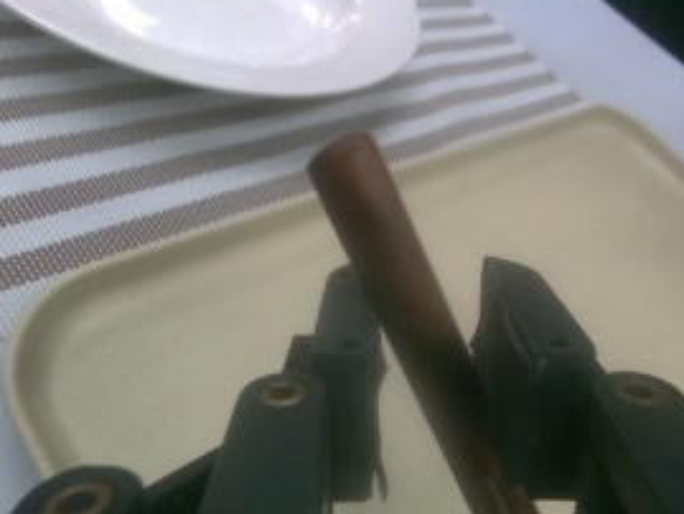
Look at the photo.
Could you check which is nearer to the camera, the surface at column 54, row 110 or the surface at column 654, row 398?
the surface at column 654, row 398
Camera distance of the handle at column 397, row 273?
roughly 8.2 centimetres
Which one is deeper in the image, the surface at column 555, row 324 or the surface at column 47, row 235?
the surface at column 47, row 235
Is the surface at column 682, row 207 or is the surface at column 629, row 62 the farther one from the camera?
the surface at column 629, row 62
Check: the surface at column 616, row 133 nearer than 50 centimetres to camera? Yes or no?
yes
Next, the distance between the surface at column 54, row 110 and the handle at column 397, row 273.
roughly 18.2 centimetres
